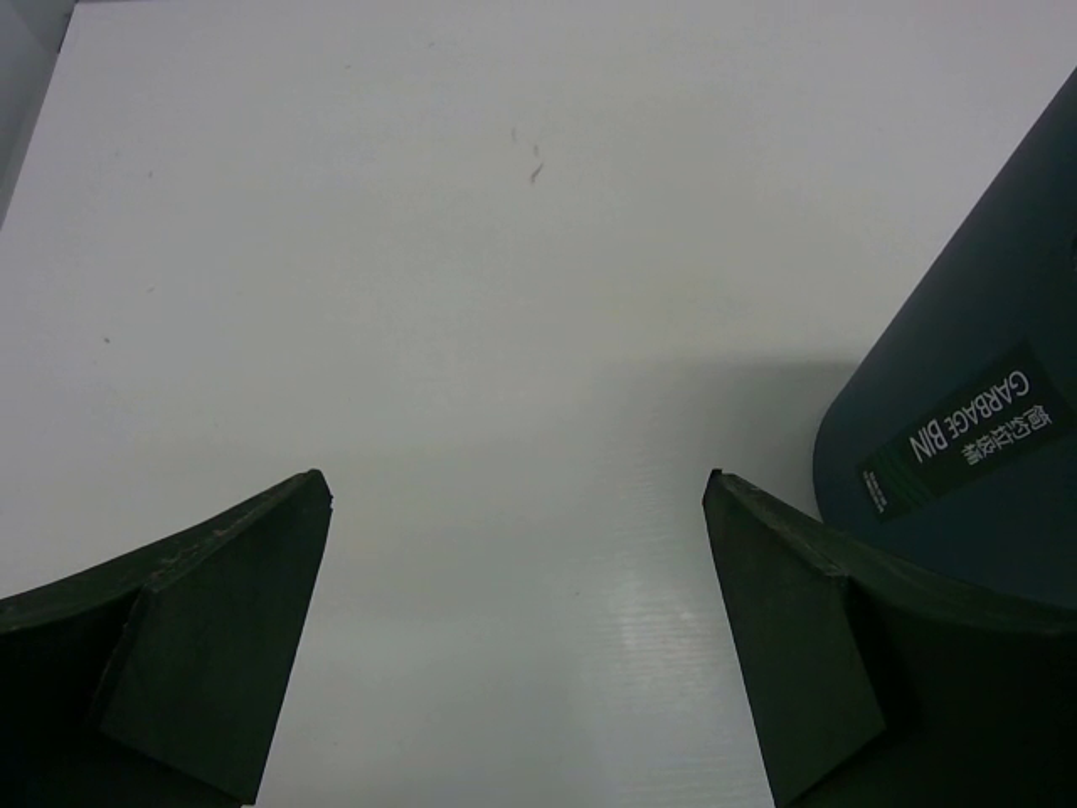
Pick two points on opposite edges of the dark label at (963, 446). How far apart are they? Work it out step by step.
Actual span ≈ 2.6 cm
Edge pixels: (937, 406), (982, 475)
Span in the image = sqrt((982 - 937)^2 + (475 - 406)^2) = 82 px
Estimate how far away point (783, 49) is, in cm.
48.1
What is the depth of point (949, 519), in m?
0.23
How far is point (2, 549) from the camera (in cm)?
33.4
